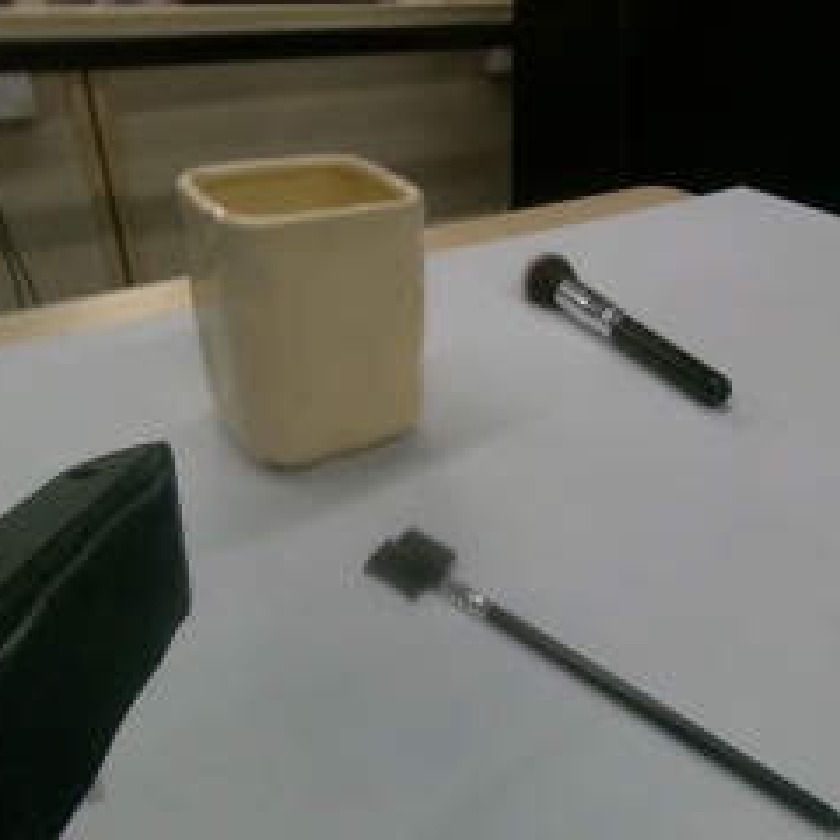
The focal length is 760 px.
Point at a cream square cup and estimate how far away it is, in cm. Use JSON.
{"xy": [306, 313], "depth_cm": 27.9}
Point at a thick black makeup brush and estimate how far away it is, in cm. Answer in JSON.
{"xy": [631, 334], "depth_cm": 41.3}
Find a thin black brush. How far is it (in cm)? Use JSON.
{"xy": [596, 677], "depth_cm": 23.4}
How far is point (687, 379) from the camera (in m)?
0.38
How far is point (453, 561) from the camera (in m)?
0.28
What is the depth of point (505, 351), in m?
0.42
